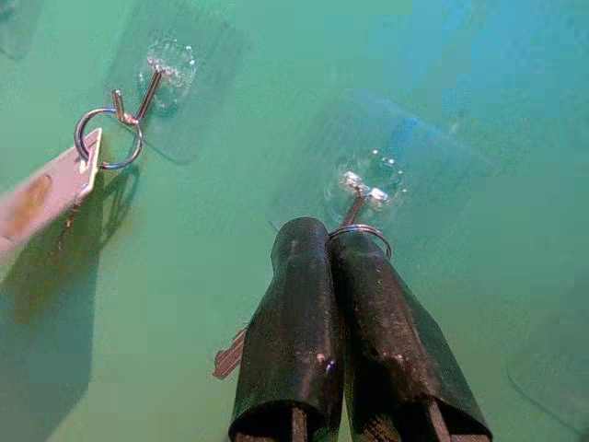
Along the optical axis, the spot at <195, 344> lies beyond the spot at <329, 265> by 8 cm.
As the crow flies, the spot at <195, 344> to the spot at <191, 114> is 10 cm.
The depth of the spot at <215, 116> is 15 cm.
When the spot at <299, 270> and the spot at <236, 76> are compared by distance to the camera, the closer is the spot at <299, 270>.
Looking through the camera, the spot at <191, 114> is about 15 cm away.
